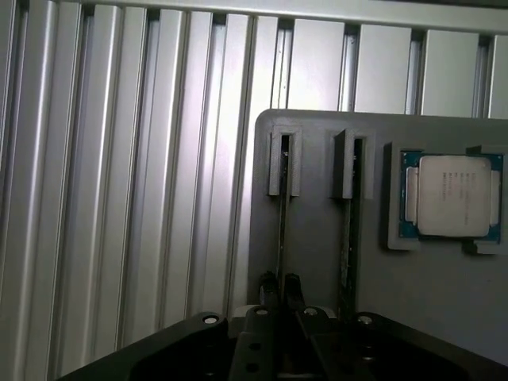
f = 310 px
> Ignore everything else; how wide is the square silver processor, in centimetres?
3.8cm
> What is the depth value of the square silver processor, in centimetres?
16.0cm
